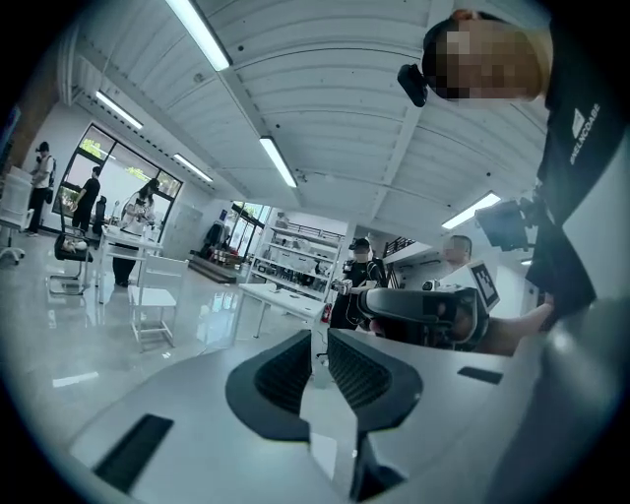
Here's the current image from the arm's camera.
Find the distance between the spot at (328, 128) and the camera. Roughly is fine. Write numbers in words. one hundred fifty-eight centimetres
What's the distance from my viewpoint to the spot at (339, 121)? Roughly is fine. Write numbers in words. one hundred forty-four centimetres
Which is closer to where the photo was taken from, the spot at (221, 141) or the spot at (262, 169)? the spot at (221, 141)
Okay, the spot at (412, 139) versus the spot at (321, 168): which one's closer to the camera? the spot at (412, 139)
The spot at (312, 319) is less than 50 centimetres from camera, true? nope
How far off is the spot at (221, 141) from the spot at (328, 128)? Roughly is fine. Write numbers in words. two hundred four centimetres
